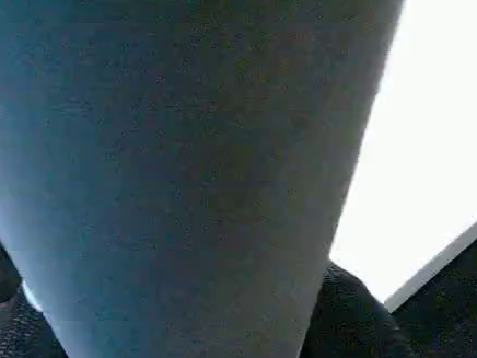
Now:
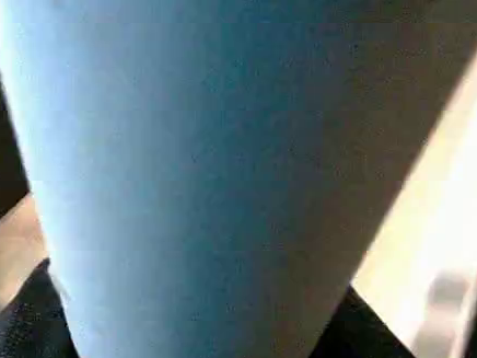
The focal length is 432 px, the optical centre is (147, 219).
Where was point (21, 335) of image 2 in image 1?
on the gripper
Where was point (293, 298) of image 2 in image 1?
on the gripper
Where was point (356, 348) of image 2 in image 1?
on the gripper
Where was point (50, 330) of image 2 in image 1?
on the gripper
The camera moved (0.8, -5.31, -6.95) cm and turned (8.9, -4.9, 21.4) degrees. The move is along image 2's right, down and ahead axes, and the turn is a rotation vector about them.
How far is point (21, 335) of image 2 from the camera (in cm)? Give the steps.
Match in image 1: it moves with the camera, so can't triangulate
Estimated depth ≈ 7.2 cm
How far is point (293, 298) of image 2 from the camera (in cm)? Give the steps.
Match in image 1: it moves with the camera, so can't triangulate
Estimated depth ≈ 5.5 cm
